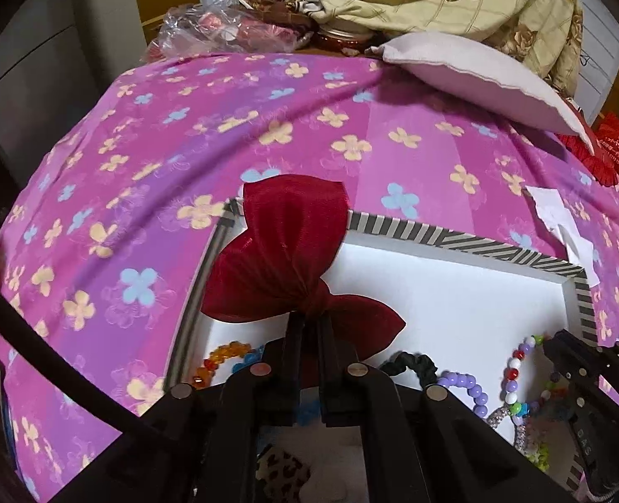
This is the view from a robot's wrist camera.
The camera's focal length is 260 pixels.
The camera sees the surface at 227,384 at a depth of 70 mm.
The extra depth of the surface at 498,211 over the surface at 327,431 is 90 mm.
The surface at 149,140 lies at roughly 270 mm from the camera.
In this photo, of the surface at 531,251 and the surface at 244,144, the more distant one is the surface at 244,144.
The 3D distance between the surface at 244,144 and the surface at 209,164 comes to 43 mm.
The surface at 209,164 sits 221 mm from the camera.
